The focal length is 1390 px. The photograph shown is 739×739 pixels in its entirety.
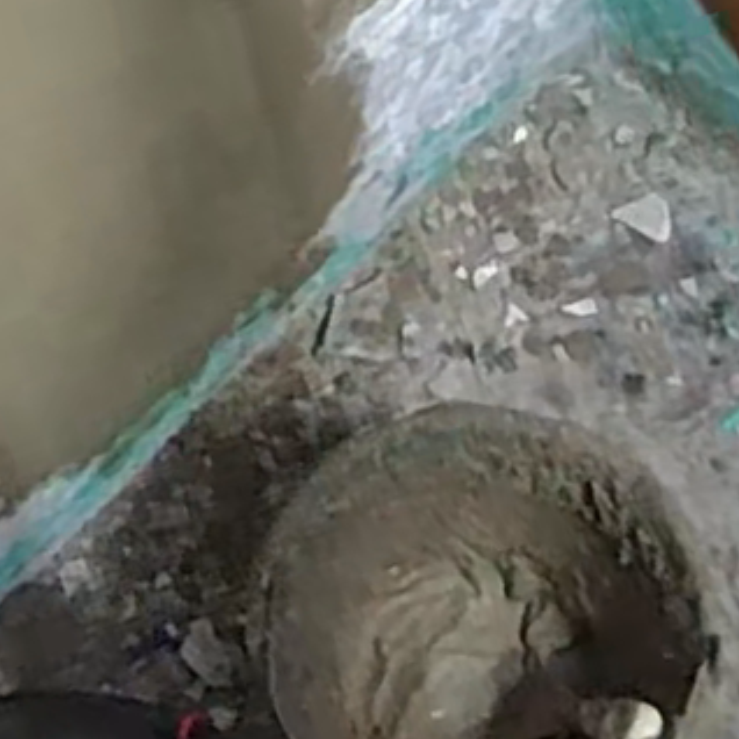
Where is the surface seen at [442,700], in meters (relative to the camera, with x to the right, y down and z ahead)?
(0.051, 0.232, 0.963)

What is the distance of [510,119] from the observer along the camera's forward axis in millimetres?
1182

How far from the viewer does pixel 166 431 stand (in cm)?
103.9

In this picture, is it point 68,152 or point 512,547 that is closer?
point 68,152

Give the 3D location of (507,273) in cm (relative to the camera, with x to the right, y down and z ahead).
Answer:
(10.9, -7.6, 112.5)

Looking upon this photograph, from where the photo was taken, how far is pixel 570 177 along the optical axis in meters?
1.17

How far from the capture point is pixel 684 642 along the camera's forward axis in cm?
84.0

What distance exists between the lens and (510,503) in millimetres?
923

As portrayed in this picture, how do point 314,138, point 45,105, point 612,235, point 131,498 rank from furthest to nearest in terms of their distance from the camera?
1. point 612,235
2. point 131,498
3. point 314,138
4. point 45,105

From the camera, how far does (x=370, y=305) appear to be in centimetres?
110.0

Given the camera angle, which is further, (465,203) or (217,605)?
(465,203)

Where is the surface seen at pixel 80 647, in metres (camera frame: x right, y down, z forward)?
(-0.206, 0.198, 0.967)

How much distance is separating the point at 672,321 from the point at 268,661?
472mm

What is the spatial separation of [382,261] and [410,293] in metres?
0.04

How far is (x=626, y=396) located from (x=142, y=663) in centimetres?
41.9

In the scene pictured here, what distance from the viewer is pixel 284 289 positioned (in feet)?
3.48

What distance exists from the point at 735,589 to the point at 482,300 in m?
0.29

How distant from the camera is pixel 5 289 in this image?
746mm

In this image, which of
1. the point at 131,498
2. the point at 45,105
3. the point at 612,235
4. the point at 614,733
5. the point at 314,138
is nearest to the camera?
the point at 45,105

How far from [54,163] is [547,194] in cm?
54.6

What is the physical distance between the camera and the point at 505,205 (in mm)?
1157

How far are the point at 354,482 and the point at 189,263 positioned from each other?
18.6 centimetres

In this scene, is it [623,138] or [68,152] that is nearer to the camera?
[68,152]
